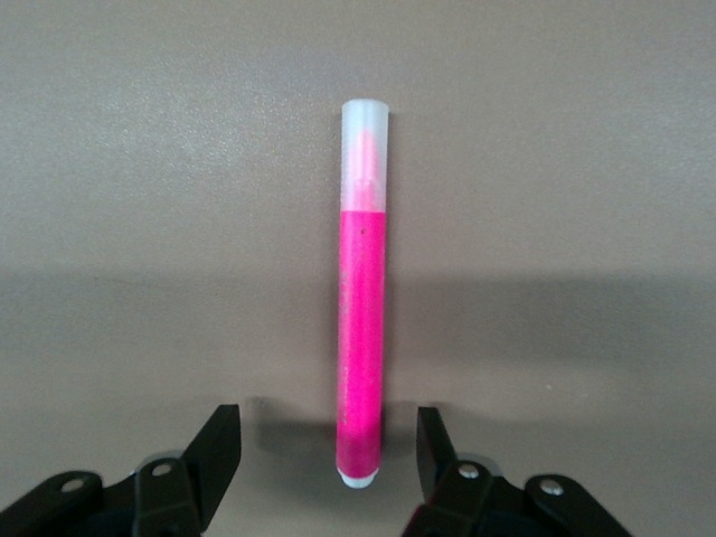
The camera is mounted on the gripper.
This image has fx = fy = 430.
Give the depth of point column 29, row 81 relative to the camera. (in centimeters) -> 15.7
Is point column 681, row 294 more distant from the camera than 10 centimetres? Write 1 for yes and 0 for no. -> 1
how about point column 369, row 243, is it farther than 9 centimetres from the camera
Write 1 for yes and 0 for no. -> 1
